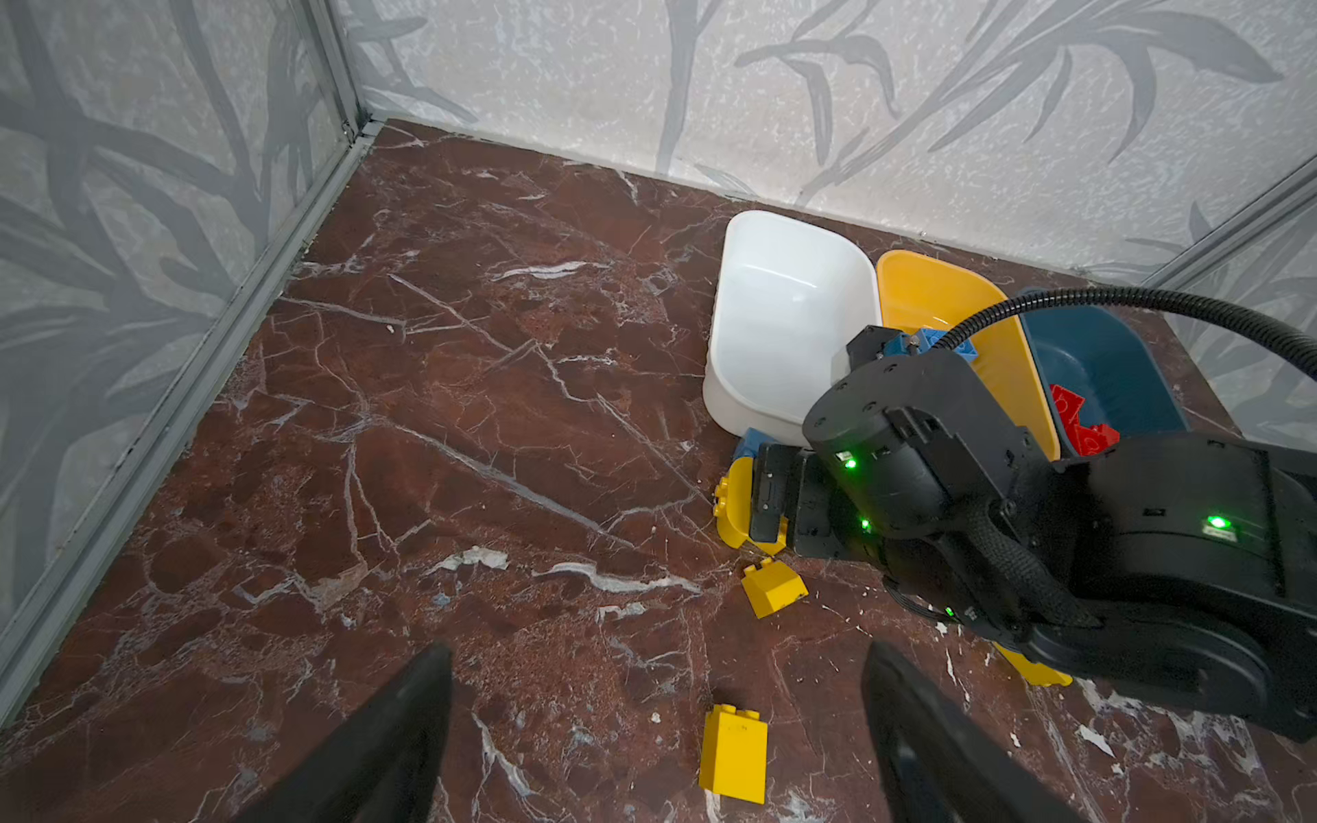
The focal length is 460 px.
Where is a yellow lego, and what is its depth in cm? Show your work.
Pixel: (775, 587)
Endpoints: (748, 595), (796, 572)
Span in pixels = sqrt((796 - 748)^2 + (595 - 572)^2) = 53 px
Physical span ≈ 3.9 cm
Depth = focal length * physical span / span in pixels = 460 * 3.9 / 53 = 33.8 cm
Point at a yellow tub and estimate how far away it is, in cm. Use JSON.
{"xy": [930, 293], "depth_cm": 54.4}
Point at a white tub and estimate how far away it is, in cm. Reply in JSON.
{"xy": [798, 284], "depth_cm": 54.1}
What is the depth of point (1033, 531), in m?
0.182
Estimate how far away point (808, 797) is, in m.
0.304
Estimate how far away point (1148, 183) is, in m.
0.627
